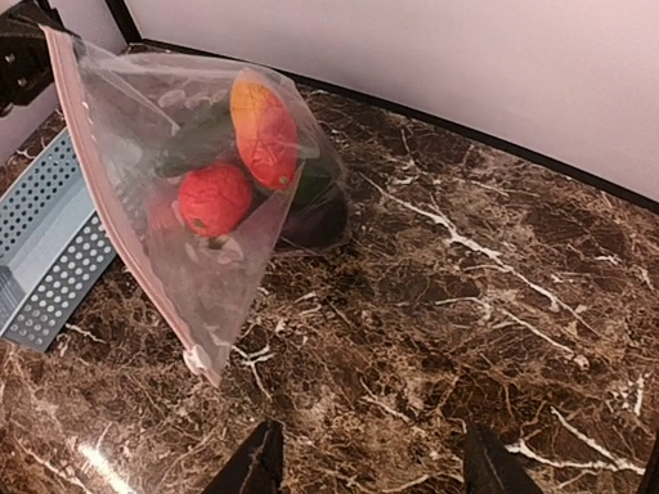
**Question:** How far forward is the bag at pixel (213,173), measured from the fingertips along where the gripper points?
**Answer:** 275 millimetres

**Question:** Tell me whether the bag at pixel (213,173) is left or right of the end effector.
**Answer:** left

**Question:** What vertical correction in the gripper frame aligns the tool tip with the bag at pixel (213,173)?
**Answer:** 31 millimetres down

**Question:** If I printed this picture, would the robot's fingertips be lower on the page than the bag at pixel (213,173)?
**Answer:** yes

